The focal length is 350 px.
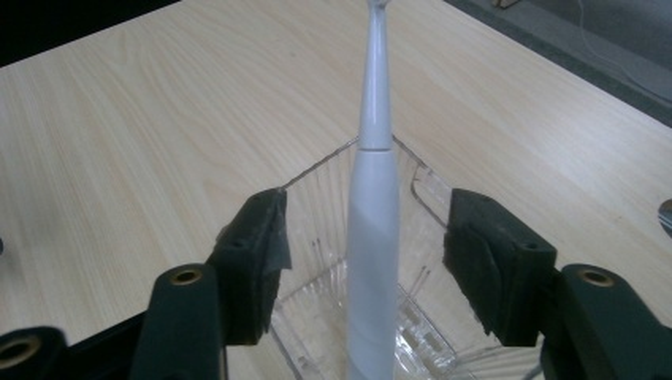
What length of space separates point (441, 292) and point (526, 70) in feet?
0.913

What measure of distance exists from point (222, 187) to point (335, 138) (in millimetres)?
106

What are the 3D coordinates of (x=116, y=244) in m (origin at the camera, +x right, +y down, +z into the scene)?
(-0.164, 0.040, 0.257)

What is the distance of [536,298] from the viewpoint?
73mm

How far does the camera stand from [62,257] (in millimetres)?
253

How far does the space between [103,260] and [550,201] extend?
345 mm

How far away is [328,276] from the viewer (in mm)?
240

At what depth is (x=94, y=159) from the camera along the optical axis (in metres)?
0.303

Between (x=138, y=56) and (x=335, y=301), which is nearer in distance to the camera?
(x=335, y=301)

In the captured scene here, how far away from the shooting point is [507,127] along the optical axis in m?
0.315

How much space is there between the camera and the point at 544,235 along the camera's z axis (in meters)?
0.257

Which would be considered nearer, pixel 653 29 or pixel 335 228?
pixel 335 228

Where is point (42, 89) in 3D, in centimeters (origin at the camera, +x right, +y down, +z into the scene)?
(-30.4, -10.6, 35.5)

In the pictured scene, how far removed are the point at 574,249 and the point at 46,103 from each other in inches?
19.35

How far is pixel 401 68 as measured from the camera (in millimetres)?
362

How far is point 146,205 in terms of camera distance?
275 millimetres

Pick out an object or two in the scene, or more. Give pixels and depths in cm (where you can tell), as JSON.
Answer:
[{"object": "clear box", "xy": [316, 331]}, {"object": "toothbrush", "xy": [371, 236], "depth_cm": 14.1}]

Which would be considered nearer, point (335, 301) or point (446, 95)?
point (335, 301)
